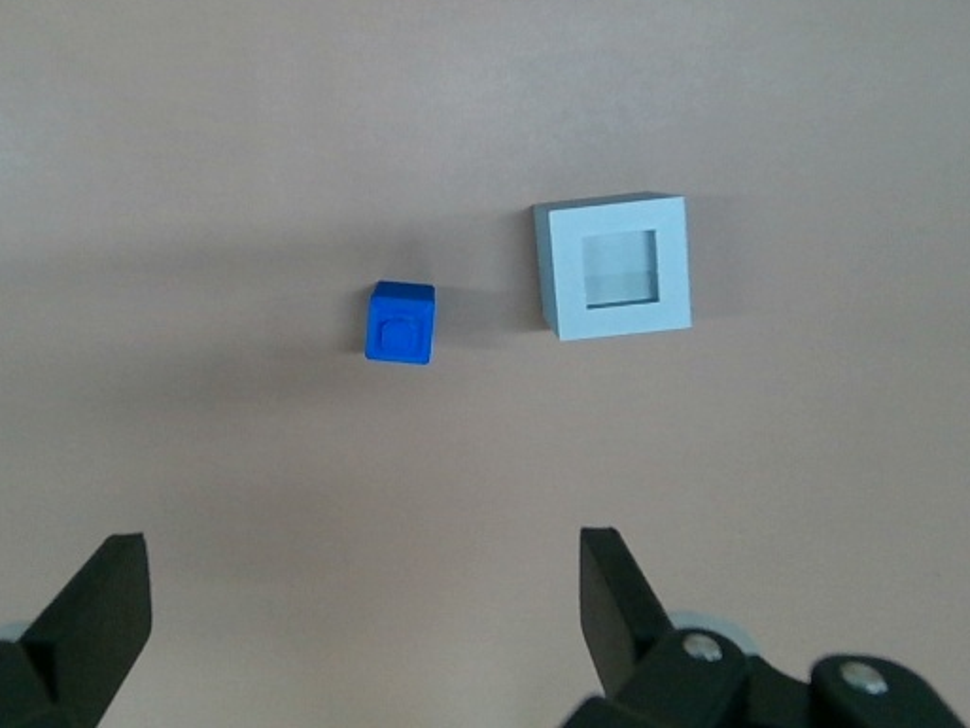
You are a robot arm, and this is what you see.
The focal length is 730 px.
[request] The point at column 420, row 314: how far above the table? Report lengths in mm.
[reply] 60 millimetres
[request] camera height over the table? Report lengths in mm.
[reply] 560 millimetres
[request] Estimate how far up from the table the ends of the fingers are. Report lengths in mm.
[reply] 416 millimetres
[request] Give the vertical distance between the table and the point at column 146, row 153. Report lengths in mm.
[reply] 0 millimetres
